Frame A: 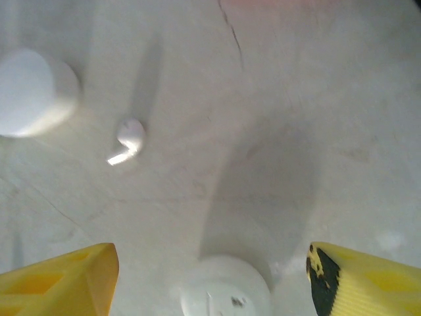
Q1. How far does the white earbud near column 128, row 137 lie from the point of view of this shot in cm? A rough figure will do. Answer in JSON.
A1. {"value_cm": 15}

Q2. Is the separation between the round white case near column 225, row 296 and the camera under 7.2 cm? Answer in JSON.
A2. {"value": false}

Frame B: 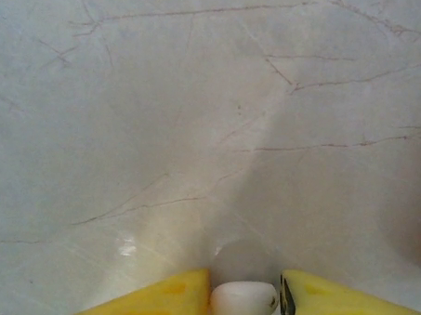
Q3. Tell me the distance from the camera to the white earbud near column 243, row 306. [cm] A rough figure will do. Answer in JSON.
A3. {"value_cm": 9}

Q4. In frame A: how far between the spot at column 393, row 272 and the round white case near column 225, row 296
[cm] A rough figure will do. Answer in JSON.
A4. {"value_cm": 9}

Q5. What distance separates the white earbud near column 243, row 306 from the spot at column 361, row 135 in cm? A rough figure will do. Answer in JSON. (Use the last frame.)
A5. {"value_cm": 5}

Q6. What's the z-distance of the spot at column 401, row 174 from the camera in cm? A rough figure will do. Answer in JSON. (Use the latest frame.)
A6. {"value_cm": 8}

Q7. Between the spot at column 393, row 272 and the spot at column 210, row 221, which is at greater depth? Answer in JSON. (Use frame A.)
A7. {"value": "spot at column 210, row 221"}

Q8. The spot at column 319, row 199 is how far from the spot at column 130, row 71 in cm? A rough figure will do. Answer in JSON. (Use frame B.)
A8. {"value_cm": 5}

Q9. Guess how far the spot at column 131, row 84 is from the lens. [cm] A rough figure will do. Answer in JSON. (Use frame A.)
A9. {"value_cm": 15}

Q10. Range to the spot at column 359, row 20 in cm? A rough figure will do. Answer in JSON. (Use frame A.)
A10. {"value_cm": 12}

